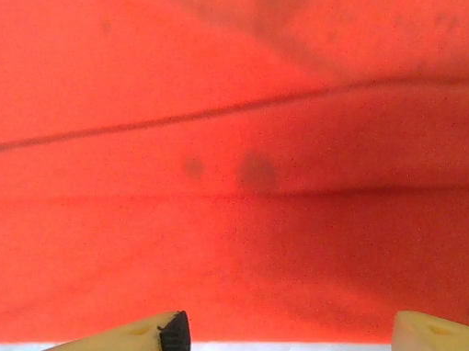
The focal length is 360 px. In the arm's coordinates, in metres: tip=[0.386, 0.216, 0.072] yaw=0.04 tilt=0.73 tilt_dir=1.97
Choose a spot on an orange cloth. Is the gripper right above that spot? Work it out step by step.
Orange cloth: at (295, 154)
Spot straight below the gripper: (334, 308)
Offset right in the image ≈ -0.015 m
Offset up in the image ≈ 0.068 m
Image right, in the arm's axes = (cos(yaw), sin(yaw)) = (cos(0.04), sin(0.04)) = (0.999, 0.040)
Image up, in the arm's axes = (-sin(yaw), cos(yaw)) = (-0.040, 0.999)
Move = offset right × image right + offset up × image up = -0.015 × (0.999, 0.040) + 0.068 × (-0.040, 0.999) = (-0.018, 0.067) m
New position = tip + move = (0.386, 0.216) + (-0.018, 0.067) = (0.368, 0.283) m
Length of the move = √((-0.018)² + 0.067²) = 0.069 m
Lined up (within 0.02 m)? 0.069 ≥ 0.02, so no
